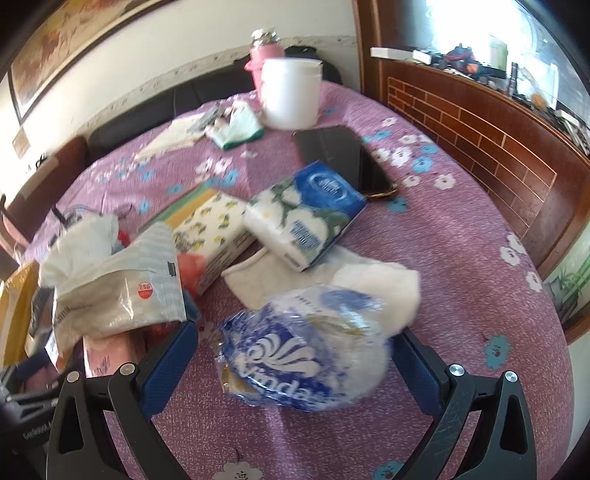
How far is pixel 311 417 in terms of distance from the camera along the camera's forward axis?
0.09 meters

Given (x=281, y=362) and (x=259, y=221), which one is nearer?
(x=281, y=362)

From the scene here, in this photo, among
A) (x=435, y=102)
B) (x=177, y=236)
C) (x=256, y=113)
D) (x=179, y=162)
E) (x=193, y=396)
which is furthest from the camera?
(x=435, y=102)

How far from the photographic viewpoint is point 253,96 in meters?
0.46

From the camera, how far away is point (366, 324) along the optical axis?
80 millimetres

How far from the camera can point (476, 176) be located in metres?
0.55

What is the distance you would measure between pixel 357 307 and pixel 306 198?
3.10 inches

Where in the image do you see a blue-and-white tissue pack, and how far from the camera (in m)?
(298, 354), 0.077 m

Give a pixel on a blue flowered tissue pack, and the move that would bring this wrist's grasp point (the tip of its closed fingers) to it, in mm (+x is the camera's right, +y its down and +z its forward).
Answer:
[306,214], offset (8, -61, 5)

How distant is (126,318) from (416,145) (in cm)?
28.3

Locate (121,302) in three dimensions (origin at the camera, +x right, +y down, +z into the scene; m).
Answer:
(-0.091, 0.025, 0.094)

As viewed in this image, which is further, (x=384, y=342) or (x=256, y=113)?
(x=256, y=113)

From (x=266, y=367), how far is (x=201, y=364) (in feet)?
0.20

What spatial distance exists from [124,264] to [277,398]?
0.10 m

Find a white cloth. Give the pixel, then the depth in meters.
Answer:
(379, 284), 0.106 meters

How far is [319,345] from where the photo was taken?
7.7 cm

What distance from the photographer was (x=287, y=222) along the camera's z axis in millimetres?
128

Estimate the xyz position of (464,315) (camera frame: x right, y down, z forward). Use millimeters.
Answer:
(107, 38, 107)

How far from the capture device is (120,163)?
15.72 inches

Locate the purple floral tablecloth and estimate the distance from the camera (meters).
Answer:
(461, 258), 0.129 meters

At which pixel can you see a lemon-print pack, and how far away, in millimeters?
[210,229], 149 millimeters

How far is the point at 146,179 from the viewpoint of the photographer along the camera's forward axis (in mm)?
284
